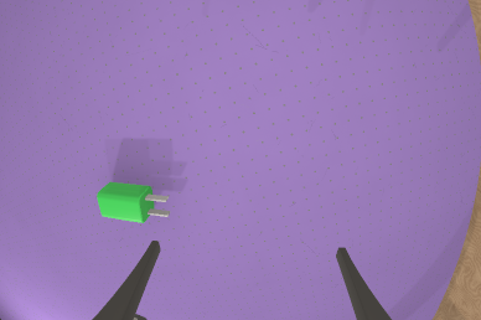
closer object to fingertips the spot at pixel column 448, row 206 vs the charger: the charger
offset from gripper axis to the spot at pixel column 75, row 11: 14 centimeters left, then 15 centimeters up
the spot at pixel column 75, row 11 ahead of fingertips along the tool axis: 8 centimeters
